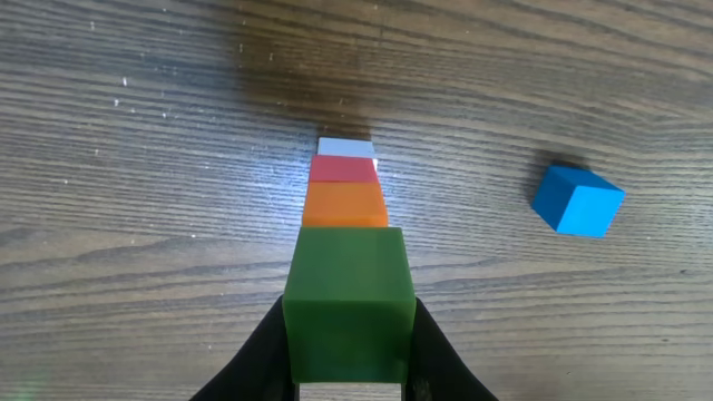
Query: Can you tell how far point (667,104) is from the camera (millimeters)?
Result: 180 millimeters
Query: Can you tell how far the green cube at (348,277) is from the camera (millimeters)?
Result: 81 millimeters
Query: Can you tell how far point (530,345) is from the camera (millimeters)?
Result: 250 millimeters
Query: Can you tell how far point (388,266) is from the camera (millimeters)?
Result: 84 millimeters
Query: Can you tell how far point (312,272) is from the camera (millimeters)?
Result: 82 millimeters
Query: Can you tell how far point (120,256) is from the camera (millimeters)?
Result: 199 millimeters
